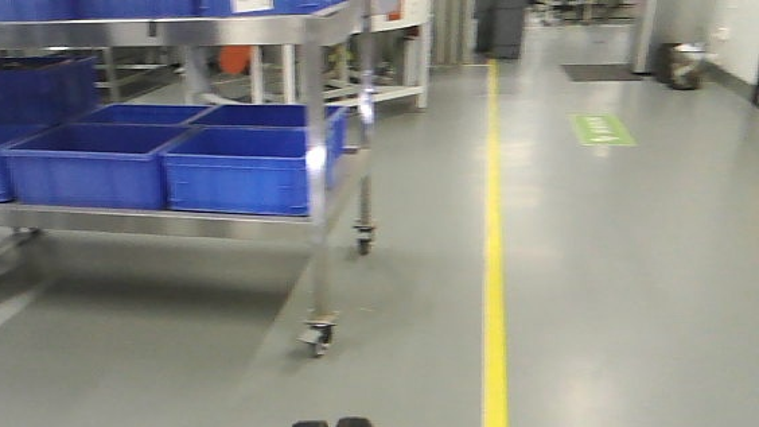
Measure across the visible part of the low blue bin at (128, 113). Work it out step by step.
Physical span: about 39.9 cm
Endpoints: (89, 113), (199, 115)
Span in the image = sqrt((199 - 89)^2 + (115 - 113)^2) = 110 px
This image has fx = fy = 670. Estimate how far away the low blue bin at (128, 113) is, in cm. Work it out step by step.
Depth = focal length * physical span / span in the image = 670 * 39.9 / 110 = 243.0 cm
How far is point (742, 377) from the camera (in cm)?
177.1
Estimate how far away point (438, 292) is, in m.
2.281
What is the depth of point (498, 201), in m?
3.073
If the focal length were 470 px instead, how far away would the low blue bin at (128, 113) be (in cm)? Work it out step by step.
Depth = focal length * physical span / span in the image = 470 * 39.9 / 110 = 170.5 cm
